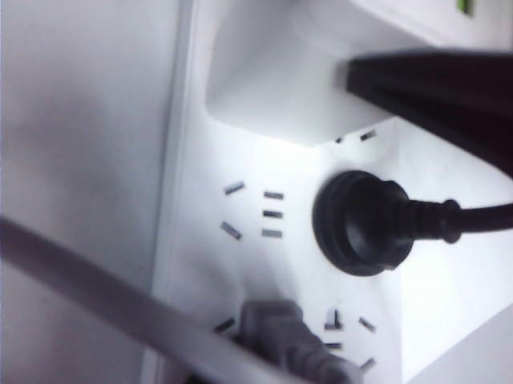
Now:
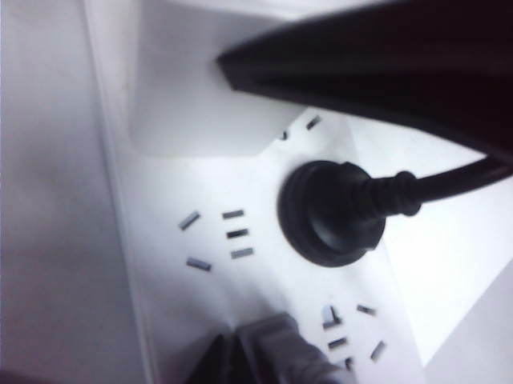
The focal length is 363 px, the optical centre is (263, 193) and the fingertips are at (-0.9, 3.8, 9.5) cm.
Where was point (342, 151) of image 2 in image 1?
[387, 169]
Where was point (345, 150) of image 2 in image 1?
[389, 169]
